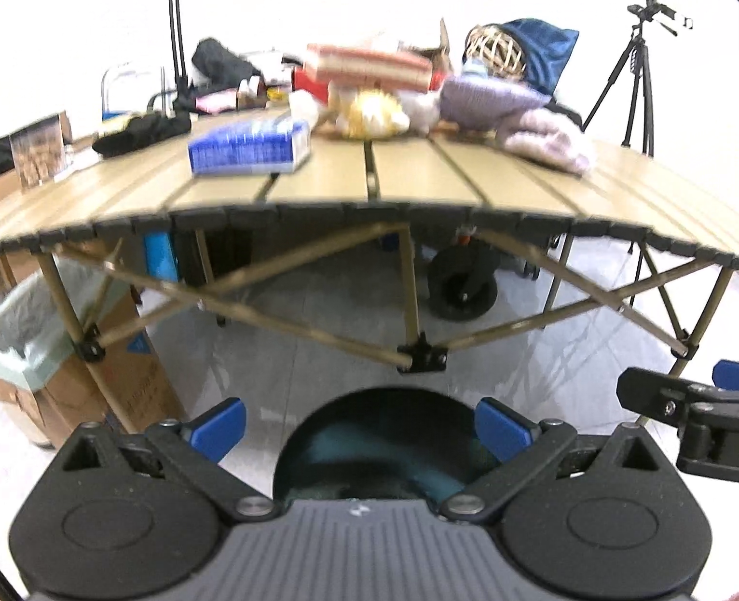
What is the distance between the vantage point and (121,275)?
0.859ft

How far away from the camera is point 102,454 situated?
0.203 feet

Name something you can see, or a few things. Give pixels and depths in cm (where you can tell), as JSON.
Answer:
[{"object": "dark round bin", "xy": [375, 446], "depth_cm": 36.3}, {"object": "folding slatted table", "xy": [411, 177], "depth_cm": 20.0}, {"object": "tripod", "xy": [646, 85]}, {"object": "crumpled yellow wrapper", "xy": [375, 114], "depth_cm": 26.0}, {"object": "pale green bag", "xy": [20, 336]}, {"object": "wicker ball", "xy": [492, 50], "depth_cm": 83.7}]

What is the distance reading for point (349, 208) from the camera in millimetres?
166

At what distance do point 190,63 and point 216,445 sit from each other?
1.297 metres

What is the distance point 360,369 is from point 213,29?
1.176 meters

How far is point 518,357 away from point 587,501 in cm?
77.4

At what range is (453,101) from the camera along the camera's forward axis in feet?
0.923

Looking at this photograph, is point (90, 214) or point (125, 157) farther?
point (125, 157)

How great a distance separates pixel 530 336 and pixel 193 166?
81.7 centimetres

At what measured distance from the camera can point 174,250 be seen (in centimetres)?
91.3

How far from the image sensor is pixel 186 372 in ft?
2.291

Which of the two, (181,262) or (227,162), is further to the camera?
(181,262)

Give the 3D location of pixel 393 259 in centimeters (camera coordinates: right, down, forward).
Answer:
(7.4, -12.3, 108.9)

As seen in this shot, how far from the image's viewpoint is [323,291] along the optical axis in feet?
3.106

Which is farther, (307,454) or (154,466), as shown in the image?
(307,454)

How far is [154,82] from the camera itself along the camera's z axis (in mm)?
941

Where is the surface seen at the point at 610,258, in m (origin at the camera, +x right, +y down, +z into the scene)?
(0.951, -0.171, 1.187)
